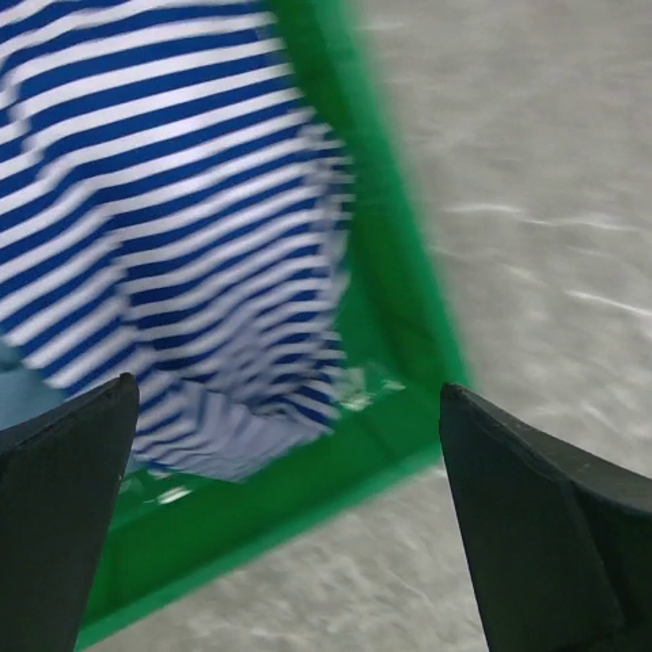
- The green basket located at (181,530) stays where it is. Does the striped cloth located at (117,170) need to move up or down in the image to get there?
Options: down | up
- down
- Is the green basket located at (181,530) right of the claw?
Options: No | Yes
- No
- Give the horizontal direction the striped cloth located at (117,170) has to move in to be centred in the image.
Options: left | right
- right
